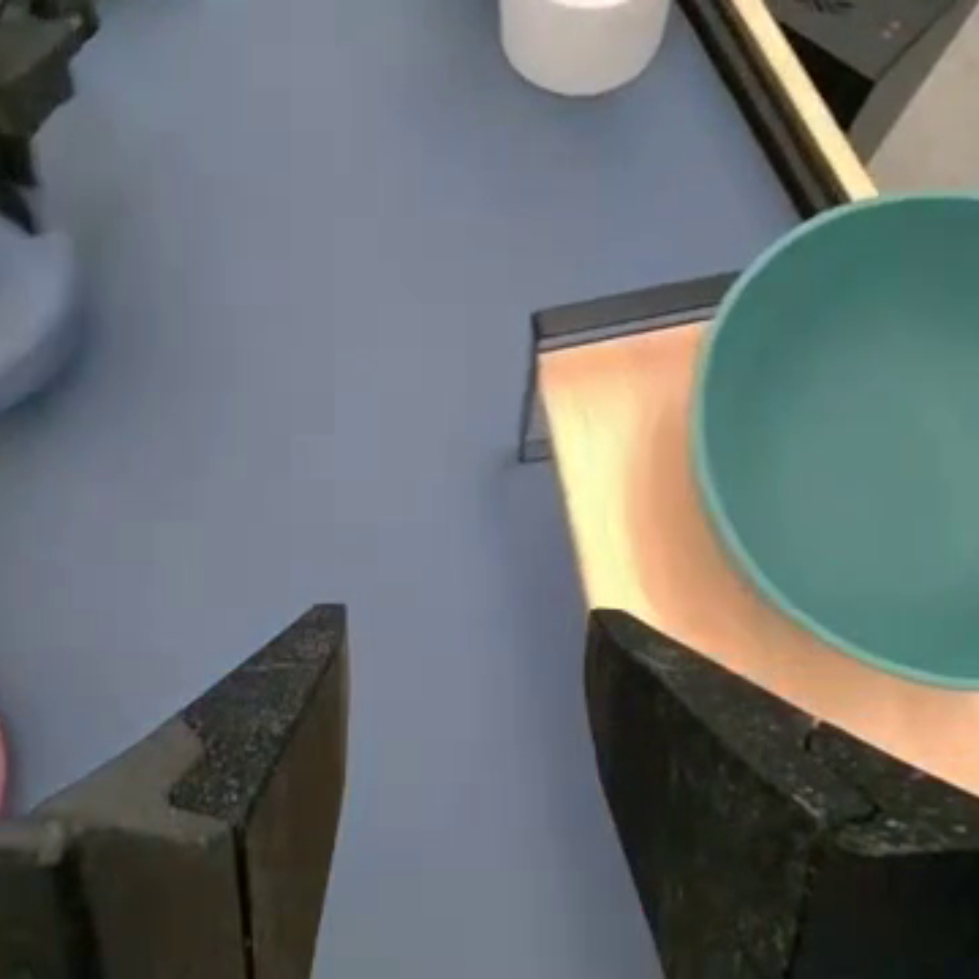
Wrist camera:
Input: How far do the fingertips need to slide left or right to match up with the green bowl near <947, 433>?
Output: right 175 millimetres
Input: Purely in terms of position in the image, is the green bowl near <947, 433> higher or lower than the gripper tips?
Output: higher
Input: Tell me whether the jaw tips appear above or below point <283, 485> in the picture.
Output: below
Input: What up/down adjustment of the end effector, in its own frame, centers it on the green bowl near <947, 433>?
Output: down 27 millimetres
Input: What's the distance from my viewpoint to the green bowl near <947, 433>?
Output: 286 millimetres
